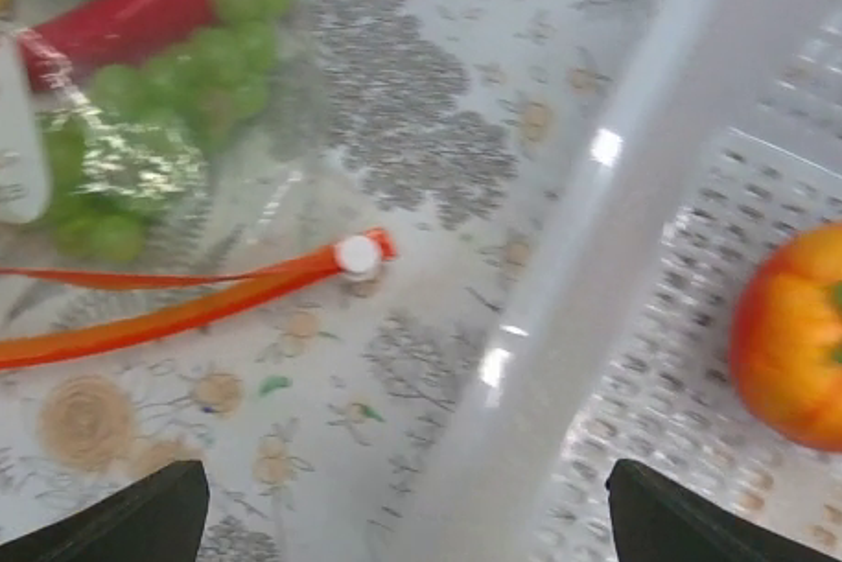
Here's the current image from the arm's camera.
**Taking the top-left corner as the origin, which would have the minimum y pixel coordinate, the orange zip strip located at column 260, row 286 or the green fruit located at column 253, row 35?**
The green fruit.

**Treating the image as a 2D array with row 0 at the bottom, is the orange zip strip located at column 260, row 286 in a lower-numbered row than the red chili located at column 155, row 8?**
Yes.

